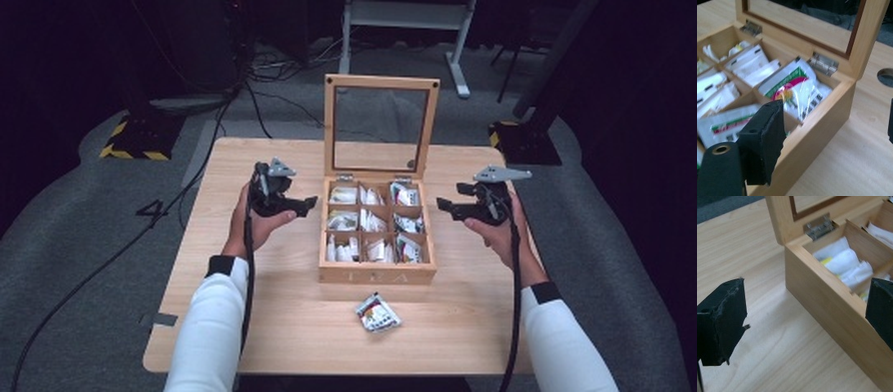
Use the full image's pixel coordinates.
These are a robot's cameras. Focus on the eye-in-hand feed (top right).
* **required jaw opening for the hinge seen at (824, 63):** 1.9 cm.
